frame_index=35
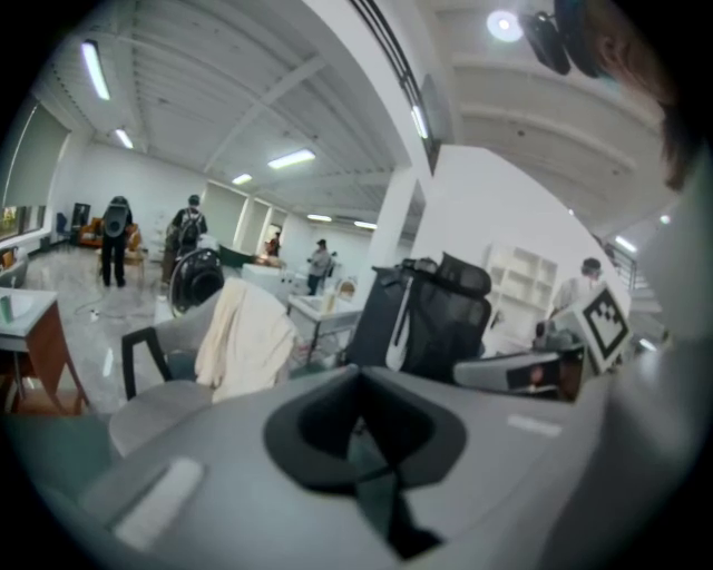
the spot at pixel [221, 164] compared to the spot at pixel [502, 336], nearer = spot at pixel [502, 336]
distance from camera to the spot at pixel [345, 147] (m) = 2.06
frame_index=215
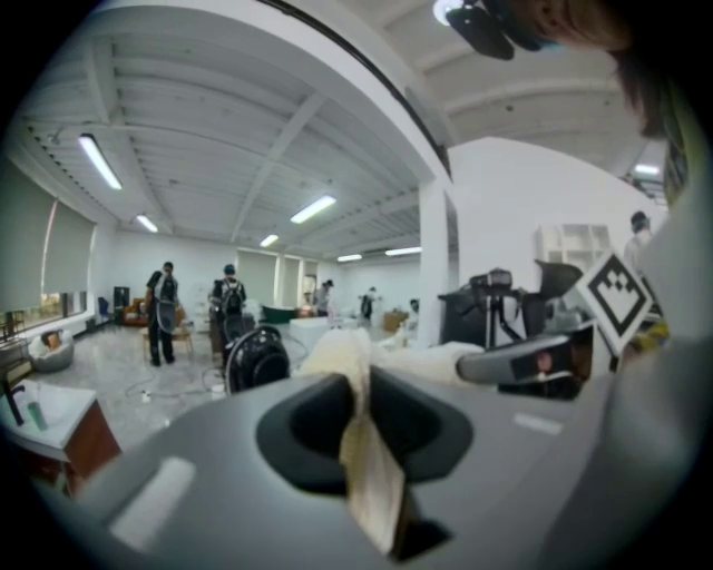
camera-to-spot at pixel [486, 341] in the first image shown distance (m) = 1.91
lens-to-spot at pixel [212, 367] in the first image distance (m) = 0.44
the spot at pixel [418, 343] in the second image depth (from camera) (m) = 1.64
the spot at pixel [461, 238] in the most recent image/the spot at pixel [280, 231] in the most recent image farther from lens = spot at pixel [280, 231] in the most recent image
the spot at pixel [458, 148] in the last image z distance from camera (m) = 2.26
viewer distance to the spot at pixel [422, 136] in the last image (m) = 1.47
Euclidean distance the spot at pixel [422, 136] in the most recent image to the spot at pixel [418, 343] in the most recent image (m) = 2.32
